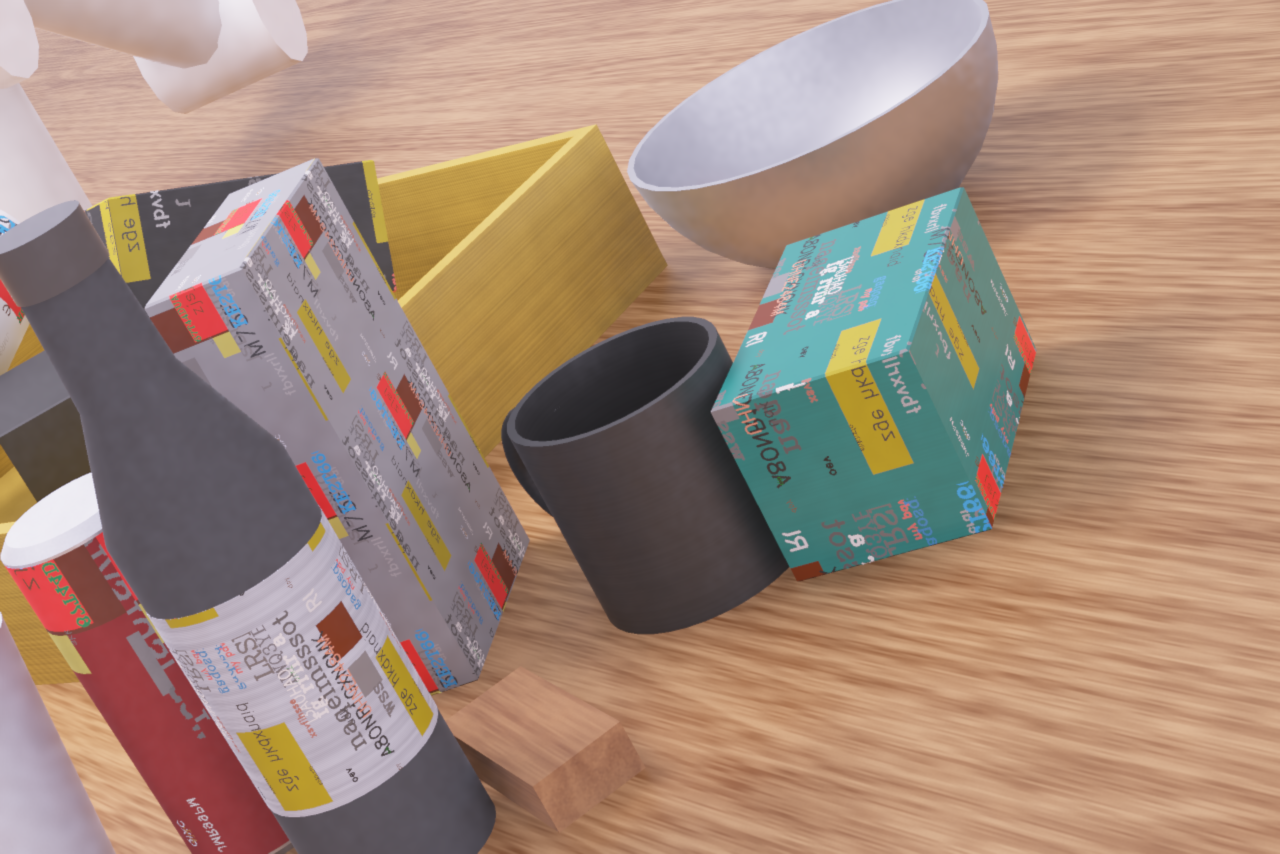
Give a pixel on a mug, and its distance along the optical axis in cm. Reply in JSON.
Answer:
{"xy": [645, 477], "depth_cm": 82.8}

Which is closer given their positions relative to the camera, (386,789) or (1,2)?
(386,789)

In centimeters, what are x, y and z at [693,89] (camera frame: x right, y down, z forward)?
(3.0, -18.6, 140.6)

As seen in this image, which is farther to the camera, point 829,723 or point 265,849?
point 265,849

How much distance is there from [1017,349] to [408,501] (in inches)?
8.64

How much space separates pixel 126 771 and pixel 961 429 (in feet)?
1.159

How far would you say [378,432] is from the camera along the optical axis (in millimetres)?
880

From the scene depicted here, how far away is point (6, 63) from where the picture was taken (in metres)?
1.451

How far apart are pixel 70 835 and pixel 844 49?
52.0cm

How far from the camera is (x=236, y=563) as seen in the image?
732 millimetres

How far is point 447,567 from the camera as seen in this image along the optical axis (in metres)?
0.895

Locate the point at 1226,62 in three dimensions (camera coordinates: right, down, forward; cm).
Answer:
(24.8, -15.4, 107.6)

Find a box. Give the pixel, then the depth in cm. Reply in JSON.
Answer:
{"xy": [879, 388], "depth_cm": 79.8}

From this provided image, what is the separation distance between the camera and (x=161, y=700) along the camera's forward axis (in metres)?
0.812

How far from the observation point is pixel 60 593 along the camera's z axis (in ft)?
2.615

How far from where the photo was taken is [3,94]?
1.472 m

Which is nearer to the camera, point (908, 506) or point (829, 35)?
point (908, 506)

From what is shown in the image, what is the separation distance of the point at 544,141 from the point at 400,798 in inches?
18.26

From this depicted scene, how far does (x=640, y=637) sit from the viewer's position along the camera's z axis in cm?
86.1
